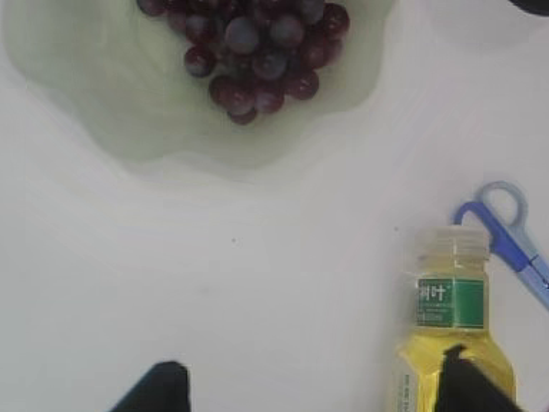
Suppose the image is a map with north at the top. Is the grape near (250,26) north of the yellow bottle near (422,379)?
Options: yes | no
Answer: yes
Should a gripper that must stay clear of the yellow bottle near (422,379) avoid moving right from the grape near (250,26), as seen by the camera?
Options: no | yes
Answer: yes
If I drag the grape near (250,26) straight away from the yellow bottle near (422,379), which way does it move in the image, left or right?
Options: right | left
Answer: left
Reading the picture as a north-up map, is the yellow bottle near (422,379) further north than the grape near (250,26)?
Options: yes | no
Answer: no
